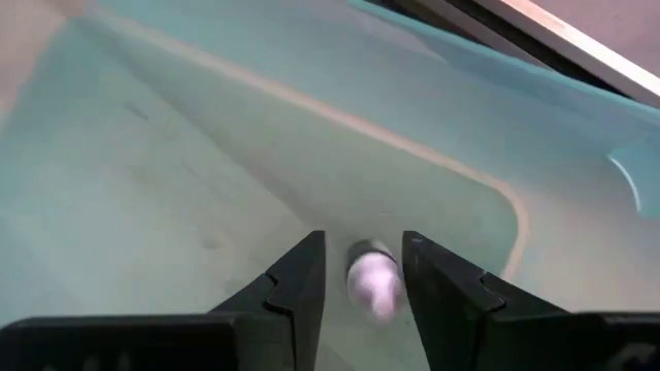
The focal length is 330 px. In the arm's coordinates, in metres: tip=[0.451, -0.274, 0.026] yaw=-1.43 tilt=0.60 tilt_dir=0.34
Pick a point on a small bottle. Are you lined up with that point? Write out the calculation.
Small bottle: at (372, 271)
Spot straight below the gripper: (367, 247)
Offset right in the image ≈ 0.003 m
Offset up in the image ≈ -0.009 m
Image right, in the arm's axes = (cos(yaw), sin(yaw)) = (cos(-1.43), sin(-1.43)) = (0.140, -0.990)
Image up, in the arm's axes = (-sin(yaw), cos(yaw)) = (0.990, 0.140)
Move = offset right × image right + offset up × image up = 0.003 × (0.140, -0.990) + (-0.009) × (0.990, 0.140) = (-0.008, -0.004) m
Goal = tip + move = (0.451, -0.274) + (-0.008, -0.004) = (0.443, -0.278) m
Distance to move = √((-0.008)² + (-0.004)²) = 0.009 m
Lined up (within 0.02 m)? 0.009 < 0.02, so yes
